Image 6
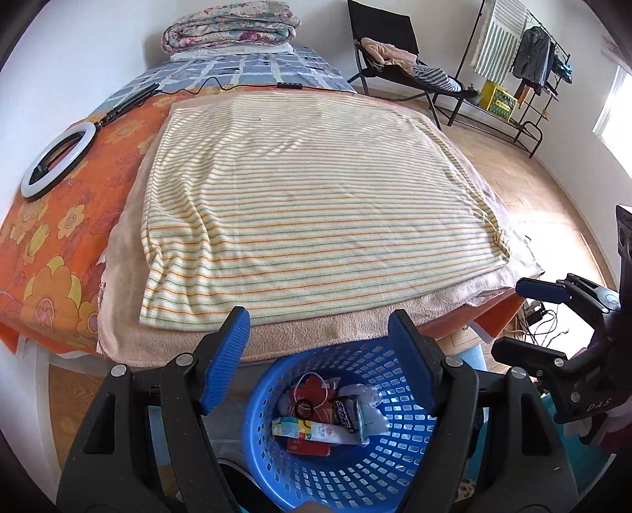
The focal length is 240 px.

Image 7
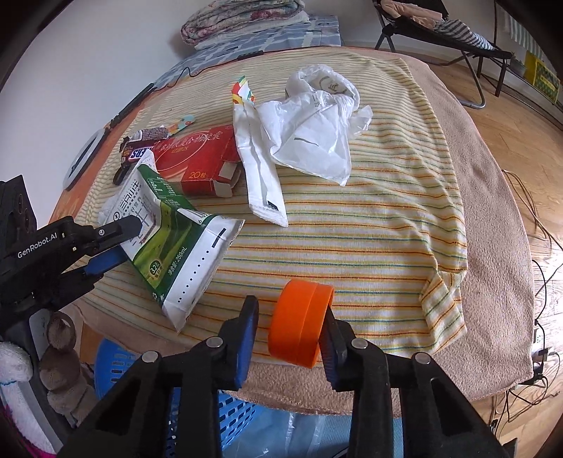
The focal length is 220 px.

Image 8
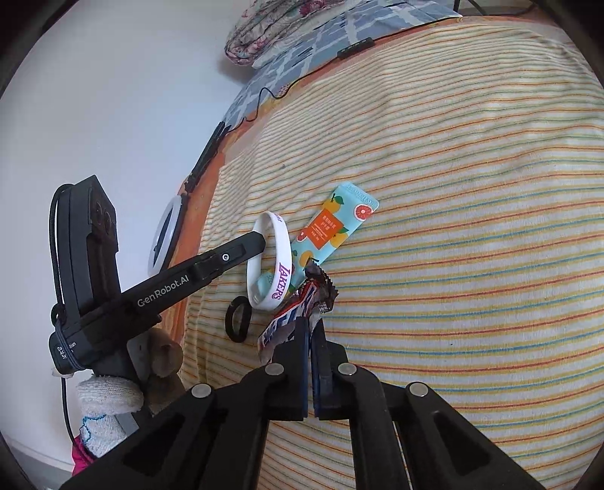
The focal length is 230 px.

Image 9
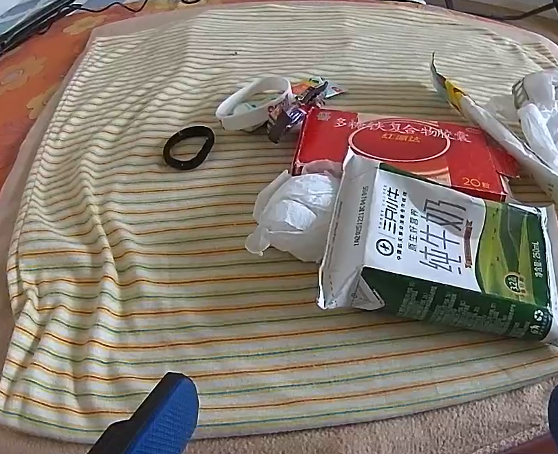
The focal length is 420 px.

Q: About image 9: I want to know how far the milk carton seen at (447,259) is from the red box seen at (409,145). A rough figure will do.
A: 10 centimetres
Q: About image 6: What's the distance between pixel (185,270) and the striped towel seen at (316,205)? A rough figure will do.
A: Roughly 16 centimetres in a straight line.
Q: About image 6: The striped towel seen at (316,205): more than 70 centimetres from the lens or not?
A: no
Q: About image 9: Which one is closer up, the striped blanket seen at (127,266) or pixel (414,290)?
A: The closer one is pixel (414,290).
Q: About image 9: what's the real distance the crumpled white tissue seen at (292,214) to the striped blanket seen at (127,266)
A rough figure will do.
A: It comes to 10 centimetres.
